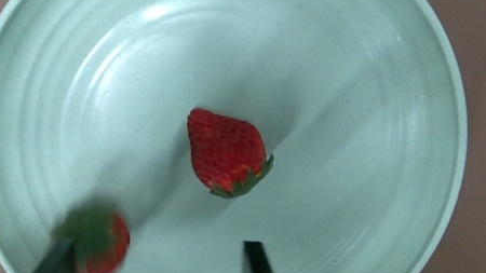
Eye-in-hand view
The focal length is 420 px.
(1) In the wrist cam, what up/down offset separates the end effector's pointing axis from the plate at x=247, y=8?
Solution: up 10.0cm
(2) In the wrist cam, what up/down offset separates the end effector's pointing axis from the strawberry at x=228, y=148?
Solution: up 4.4cm
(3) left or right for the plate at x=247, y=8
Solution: right
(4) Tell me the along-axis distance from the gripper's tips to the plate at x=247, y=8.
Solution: roughly 1.7cm
